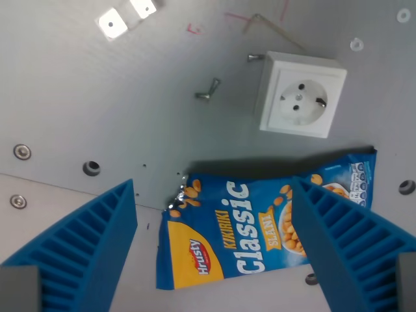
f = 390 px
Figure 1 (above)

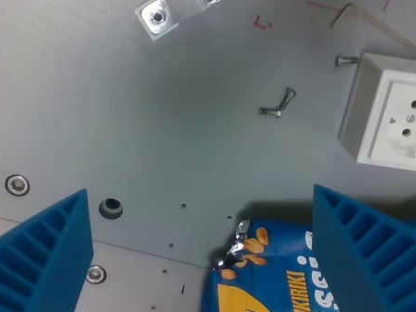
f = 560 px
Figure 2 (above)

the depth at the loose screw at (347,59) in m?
0.381 m.
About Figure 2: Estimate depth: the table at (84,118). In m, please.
About 0.394 m from the camera.
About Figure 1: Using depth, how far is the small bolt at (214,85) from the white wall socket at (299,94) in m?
roughly 0.081 m
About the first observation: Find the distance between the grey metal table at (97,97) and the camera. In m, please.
Maybe 0.380 m.
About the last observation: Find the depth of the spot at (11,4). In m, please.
Around 0.362 m.
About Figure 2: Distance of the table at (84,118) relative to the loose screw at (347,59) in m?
It's about 0.185 m.
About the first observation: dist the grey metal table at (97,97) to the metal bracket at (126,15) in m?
My estimate is 0.084 m.
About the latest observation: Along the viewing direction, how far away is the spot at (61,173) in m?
Depth: 0.410 m.
